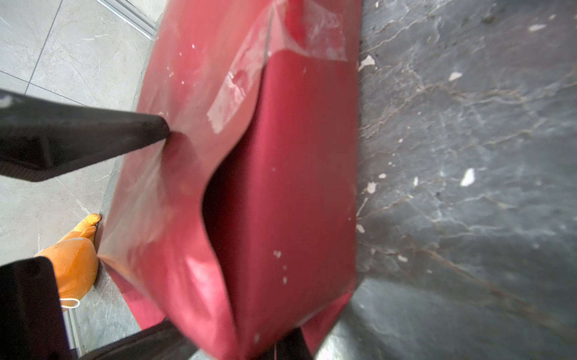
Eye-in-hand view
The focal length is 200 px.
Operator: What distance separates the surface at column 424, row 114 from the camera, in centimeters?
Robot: 9.7 centimeters
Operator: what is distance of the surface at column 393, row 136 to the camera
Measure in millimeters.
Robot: 104 millimeters
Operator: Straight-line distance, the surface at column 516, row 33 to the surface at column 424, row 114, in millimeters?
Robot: 40 millimeters
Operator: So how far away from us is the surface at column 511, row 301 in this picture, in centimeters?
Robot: 6.8 centimeters
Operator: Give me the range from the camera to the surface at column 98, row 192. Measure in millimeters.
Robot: 551 millimeters
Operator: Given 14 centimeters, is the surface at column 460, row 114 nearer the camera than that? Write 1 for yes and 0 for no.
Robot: 1
